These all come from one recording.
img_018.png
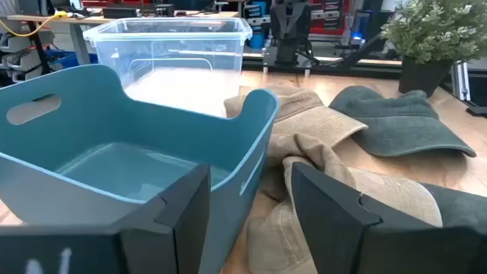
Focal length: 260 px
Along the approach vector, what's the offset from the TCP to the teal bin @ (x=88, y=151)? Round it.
23cm more.
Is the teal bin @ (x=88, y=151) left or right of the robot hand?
My answer: left.
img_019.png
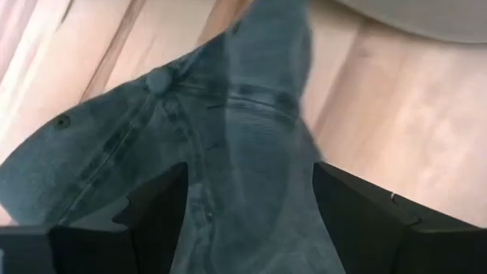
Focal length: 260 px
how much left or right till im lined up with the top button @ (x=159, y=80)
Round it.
It comes to 5cm left.
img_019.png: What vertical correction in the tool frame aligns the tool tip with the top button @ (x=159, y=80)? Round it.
3cm up relative to the gripper axis.
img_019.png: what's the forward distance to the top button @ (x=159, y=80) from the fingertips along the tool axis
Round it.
About 7cm, forward only.
